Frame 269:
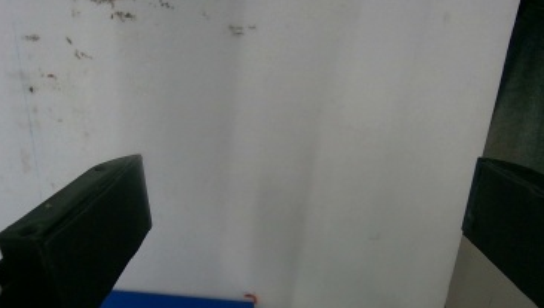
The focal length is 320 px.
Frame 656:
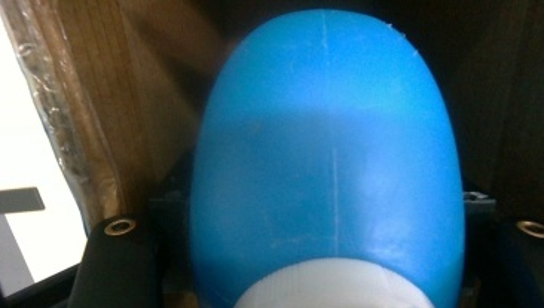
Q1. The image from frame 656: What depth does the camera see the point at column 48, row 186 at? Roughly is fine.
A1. 26 centimeters

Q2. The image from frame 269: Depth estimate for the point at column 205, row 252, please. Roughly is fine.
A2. 23 centimeters

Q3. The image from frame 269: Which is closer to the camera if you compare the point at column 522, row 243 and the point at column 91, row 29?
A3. the point at column 522, row 243

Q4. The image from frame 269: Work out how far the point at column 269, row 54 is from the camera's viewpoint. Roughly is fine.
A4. 19 centimeters

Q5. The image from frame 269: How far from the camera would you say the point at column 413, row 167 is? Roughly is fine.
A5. 21 centimeters

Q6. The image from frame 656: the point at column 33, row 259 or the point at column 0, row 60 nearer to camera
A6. the point at column 0, row 60

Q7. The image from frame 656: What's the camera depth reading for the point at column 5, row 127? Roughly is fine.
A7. 24 centimeters

